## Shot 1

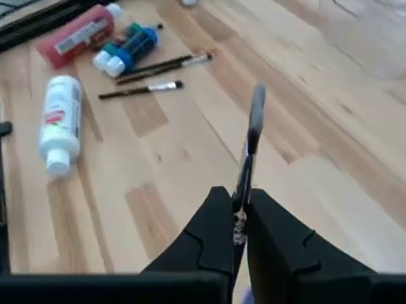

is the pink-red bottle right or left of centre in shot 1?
left
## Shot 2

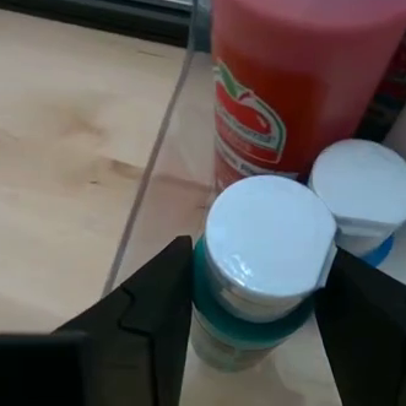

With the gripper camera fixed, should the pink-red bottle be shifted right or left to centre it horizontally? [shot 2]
left
